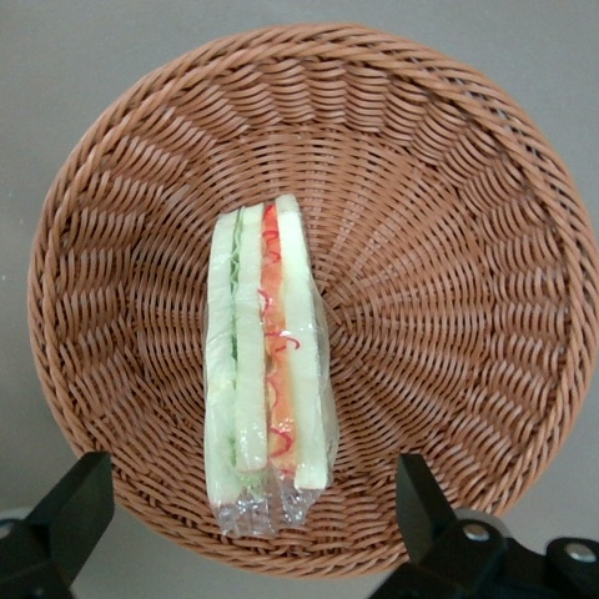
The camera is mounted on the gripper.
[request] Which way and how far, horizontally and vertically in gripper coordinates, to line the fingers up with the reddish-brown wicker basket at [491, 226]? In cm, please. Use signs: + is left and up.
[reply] -12.2, 7.8
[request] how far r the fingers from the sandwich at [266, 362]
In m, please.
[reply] 0.054
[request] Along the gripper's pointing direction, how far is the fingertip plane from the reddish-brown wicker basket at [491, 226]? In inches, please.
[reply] 4.6
